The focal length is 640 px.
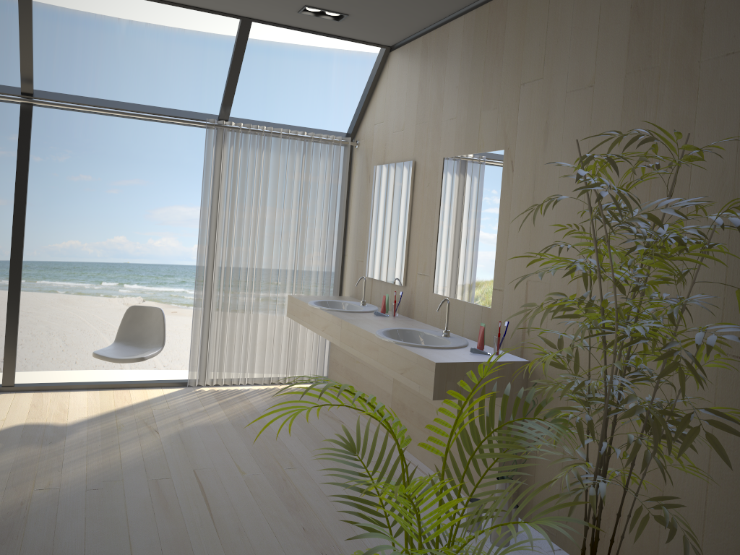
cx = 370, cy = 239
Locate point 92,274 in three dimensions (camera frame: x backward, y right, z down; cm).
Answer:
(-1421, -617, 78)

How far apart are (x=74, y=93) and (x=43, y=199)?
2376mm

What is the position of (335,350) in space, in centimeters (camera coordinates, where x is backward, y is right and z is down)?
(-521, -28, 90)

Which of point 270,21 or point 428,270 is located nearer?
point 428,270

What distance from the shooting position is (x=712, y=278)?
226 centimetres

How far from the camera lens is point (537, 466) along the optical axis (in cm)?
306

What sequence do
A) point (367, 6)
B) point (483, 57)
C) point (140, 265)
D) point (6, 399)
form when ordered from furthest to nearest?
point (140, 265)
point (6, 399)
point (367, 6)
point (483, 57)

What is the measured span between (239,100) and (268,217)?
1052 centimetres

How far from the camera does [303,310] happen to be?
4.78 meters

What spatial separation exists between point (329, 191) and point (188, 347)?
35.4ft

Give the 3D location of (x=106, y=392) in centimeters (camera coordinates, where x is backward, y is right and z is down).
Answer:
(-474, -195, 113)

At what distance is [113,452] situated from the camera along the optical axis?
11.8ft

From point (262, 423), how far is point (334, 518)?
4.67ft

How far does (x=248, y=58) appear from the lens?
49.2ft

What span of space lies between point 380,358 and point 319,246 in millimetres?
1966

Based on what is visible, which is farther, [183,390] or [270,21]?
[183,390]

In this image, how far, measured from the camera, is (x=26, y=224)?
44.6 feet

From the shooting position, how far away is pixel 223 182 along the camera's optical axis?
197 inches

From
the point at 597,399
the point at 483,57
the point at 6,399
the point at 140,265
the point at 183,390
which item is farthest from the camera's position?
the point at 140,265

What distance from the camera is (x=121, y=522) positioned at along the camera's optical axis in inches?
110

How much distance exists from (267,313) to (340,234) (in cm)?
89

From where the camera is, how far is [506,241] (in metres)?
3.39

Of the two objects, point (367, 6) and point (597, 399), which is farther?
point (367, 6)
